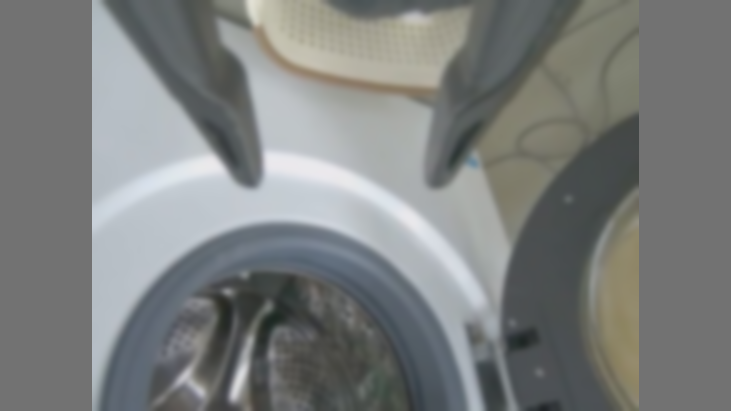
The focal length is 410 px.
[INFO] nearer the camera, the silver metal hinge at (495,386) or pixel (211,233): Pixel (211,233).
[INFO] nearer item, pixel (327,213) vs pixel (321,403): Pixel (327,213).
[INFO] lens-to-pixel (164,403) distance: 59 cm.
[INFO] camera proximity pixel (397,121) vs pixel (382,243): Pixel (382,243).
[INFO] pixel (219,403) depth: 64 cm.
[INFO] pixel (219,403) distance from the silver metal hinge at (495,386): 43 cm.
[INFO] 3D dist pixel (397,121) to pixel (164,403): 54 cm.
